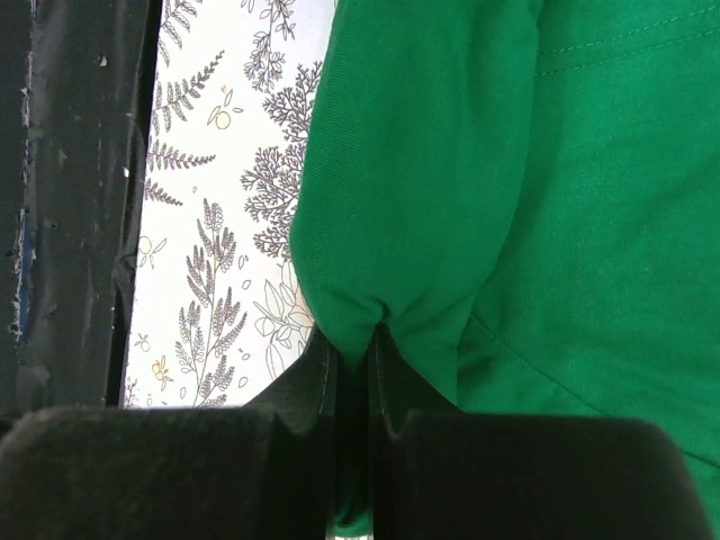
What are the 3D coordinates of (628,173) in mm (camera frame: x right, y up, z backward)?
(86, 33, -141)

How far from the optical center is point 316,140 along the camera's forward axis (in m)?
0.113

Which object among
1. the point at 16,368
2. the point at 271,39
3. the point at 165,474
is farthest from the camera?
the point at 16,368

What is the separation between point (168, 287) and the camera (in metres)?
0.213

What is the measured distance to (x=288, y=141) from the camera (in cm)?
18.1

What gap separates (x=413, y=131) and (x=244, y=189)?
0.320ft

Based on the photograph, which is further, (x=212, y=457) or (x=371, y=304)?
(x=371, y=304)

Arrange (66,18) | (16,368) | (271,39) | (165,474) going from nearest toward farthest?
(165,474) < (271,39) < (66,18) < (16,368)

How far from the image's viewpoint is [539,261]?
151mm

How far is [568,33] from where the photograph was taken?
0.451 ft

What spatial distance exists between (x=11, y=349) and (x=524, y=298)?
28.4 centimetres

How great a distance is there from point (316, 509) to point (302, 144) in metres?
0.146

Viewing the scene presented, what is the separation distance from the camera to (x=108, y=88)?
0.207 meters

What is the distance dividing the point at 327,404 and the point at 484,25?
0.386 feet

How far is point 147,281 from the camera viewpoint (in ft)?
0.711

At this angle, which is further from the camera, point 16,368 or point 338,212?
point 16,368

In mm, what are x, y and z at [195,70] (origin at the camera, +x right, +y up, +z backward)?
(-71, 88, -189)

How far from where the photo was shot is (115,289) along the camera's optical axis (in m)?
0.226

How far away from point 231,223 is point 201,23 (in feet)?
0.277

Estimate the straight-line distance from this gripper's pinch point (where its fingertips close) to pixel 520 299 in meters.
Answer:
0.059

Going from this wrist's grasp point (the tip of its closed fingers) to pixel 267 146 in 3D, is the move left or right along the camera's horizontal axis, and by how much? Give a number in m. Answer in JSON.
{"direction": "left", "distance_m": 0.038}

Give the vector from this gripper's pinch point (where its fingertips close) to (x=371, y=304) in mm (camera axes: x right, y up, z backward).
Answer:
(4, 11, 31)

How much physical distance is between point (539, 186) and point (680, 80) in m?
0.049

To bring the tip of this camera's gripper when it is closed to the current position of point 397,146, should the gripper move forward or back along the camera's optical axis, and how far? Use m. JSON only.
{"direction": "back", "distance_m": 0.033}

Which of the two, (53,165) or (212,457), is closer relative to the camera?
(212,457)

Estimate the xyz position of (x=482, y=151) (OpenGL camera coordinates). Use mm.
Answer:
(37, 37, -134)

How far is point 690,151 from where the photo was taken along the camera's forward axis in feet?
0.443
